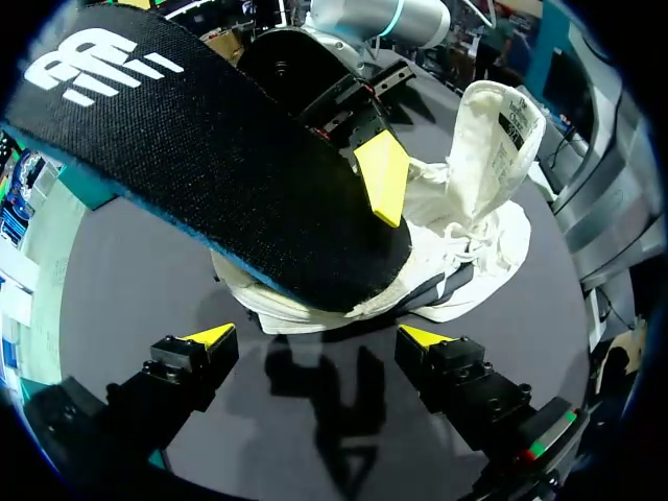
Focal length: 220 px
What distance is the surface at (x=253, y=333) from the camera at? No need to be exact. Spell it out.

one hundred eighty-one millimetres

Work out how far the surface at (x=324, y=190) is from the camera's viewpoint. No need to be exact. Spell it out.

eighty millimetres

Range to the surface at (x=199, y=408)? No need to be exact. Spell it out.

sixty millimetres

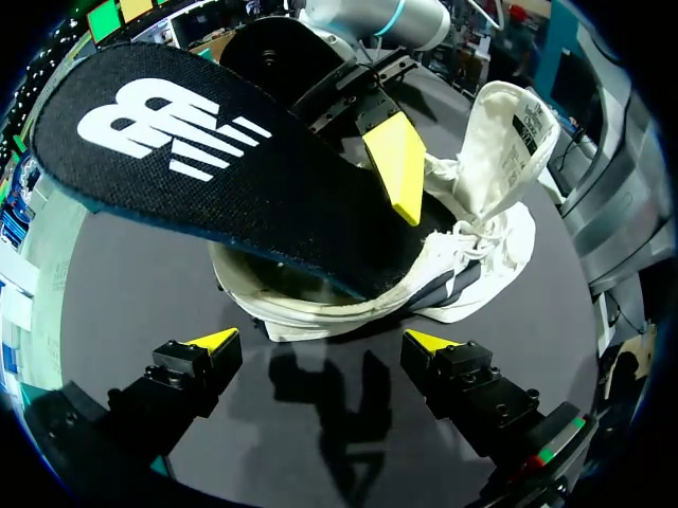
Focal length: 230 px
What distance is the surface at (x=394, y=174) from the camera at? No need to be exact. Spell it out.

eighty millimetres

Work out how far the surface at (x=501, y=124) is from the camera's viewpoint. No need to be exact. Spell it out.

eighty-eight millimetres

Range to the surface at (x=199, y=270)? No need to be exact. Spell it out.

two hundred twelve millimetres

